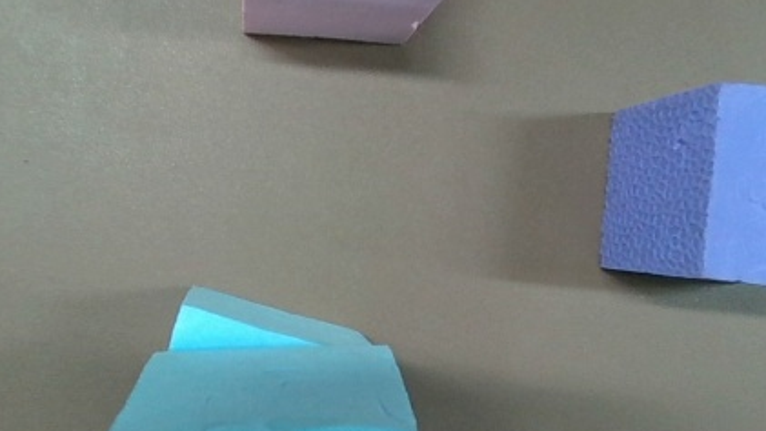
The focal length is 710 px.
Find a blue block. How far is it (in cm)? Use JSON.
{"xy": [739, 180], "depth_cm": 19.9}
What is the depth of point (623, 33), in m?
0.260
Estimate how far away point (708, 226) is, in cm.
19.9
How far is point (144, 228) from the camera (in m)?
0.245
